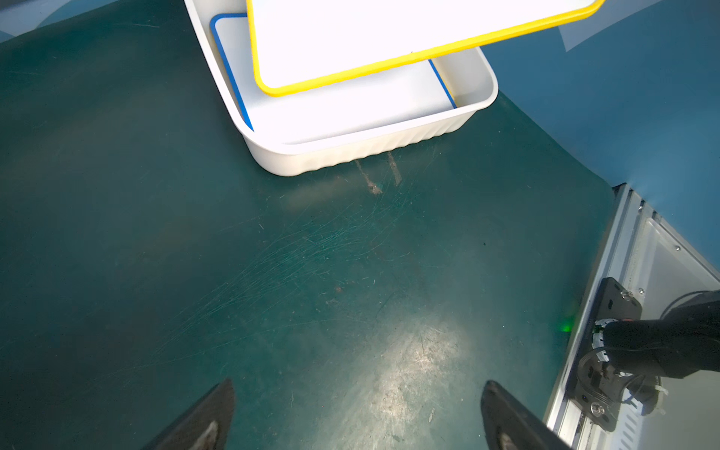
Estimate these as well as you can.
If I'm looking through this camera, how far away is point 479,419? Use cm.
27.9
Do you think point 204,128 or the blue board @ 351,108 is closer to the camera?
point 204,128
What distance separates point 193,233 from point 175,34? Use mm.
246
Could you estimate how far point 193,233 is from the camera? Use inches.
10.1
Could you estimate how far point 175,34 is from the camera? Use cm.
31.2
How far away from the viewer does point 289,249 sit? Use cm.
27.6
